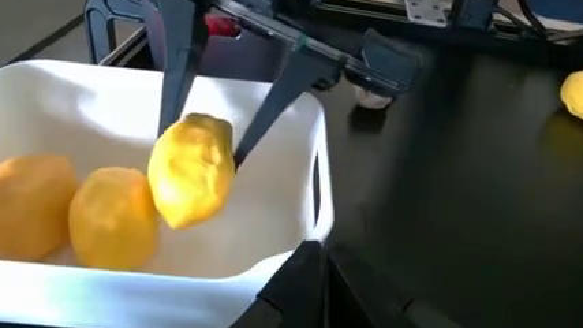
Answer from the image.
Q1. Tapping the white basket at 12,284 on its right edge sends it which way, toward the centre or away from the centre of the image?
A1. away from the centre

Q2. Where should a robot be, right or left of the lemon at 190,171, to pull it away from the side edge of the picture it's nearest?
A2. right

